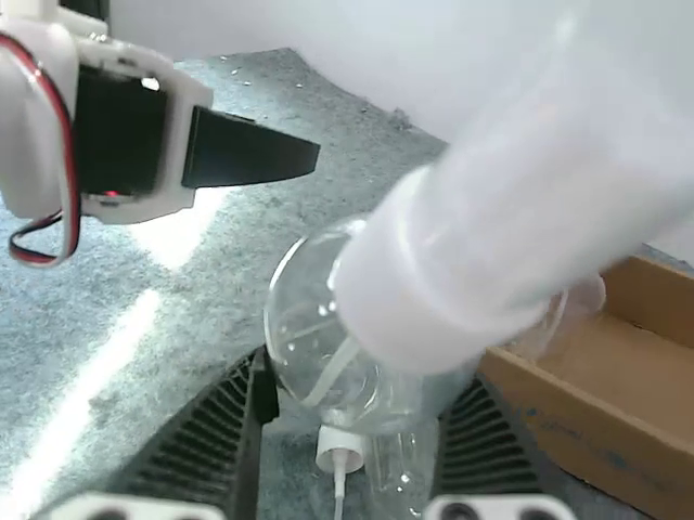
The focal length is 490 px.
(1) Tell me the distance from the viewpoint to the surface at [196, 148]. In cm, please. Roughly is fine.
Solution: The surface at [196, 148] sits about 15 cm away.
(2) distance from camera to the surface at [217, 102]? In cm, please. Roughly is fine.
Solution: The depth is 61 cm.
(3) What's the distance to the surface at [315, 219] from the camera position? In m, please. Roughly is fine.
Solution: 0.43 m, roughly.
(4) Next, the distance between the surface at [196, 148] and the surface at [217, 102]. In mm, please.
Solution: Somewhere around 496 mm.
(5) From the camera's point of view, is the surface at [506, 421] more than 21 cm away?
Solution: nope
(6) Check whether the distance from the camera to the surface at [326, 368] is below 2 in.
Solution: nope
